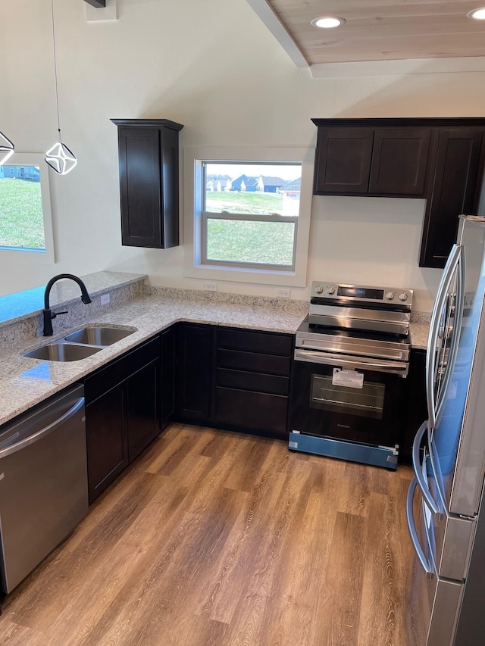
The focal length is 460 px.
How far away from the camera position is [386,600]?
2.10m

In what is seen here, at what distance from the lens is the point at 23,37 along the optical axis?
12.7 feet

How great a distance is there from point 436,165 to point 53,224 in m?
3.23

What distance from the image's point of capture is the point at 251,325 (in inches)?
129

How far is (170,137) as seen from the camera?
3594 mm

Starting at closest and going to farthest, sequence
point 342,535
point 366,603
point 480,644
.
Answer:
point 480,644 → point 366,603 → point 342,535

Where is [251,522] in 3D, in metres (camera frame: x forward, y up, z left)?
(2.58, -1.12, -0.05)

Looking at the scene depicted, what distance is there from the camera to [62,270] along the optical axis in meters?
4.30

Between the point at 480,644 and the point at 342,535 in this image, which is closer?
the point at 480,644

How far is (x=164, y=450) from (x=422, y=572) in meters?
1.93

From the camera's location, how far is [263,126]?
3529 millimetres

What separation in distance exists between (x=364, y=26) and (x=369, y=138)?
0.74m

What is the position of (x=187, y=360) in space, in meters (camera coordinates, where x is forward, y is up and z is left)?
(3.50, -0.29, 0.42)

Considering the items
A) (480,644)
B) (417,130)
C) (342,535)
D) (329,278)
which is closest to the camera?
(480,644)

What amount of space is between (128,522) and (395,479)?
1724 millimetres

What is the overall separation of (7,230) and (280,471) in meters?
3.46

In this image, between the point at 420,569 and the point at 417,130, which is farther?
the point at 417,130

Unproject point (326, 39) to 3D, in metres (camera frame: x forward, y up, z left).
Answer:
(2.68, 1.65, -0.49)

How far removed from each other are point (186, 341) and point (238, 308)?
542mm

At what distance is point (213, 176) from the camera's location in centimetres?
389

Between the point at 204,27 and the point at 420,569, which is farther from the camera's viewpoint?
the point at 204,27

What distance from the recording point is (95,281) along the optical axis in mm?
3744

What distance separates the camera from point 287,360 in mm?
3277
